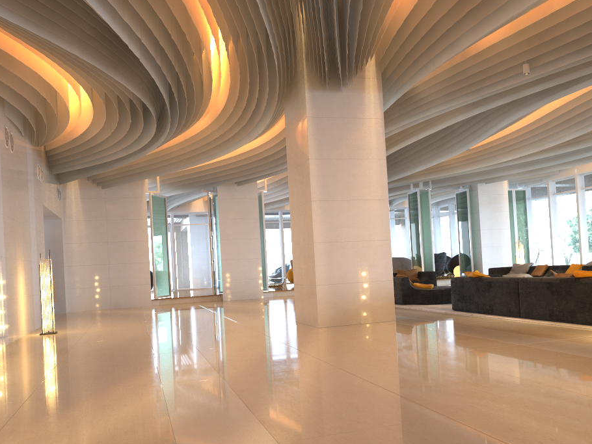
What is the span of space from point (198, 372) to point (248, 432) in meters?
2.15

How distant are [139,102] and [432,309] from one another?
20.0 ft

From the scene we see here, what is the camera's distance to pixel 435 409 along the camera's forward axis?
134 inches

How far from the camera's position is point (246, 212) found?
18.0 metres

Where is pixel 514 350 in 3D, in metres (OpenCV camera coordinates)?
(2.09, 1.23, 5.37)

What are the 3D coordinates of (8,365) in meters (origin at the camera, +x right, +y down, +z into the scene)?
(-3.18, 1.59, 6.46)

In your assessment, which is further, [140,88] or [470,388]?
[140,88]

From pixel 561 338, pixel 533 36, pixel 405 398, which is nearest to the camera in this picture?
pixel 405 398

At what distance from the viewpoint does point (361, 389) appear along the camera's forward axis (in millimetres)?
4104

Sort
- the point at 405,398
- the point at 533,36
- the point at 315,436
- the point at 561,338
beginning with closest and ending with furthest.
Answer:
the point at 315,436
the point at 405,398
the point at 561,338
the point at 533,36

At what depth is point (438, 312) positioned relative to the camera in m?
9.73

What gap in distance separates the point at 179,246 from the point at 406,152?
1236 cm

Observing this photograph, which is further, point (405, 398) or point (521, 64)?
point (521, 64)

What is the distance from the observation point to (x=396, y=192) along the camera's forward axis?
22228 millimetres

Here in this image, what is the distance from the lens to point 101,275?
55.9 ft

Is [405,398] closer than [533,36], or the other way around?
[405,398]

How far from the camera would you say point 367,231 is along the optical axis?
8.74 meters

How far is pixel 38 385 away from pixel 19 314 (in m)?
5.12

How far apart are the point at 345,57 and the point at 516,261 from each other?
1054 centimetres

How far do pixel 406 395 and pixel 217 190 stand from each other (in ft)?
47.7

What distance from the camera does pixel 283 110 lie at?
1086 cm

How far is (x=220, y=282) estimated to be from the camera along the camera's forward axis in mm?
17941

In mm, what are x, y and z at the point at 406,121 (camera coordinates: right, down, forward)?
(2092, -1895, 10898)
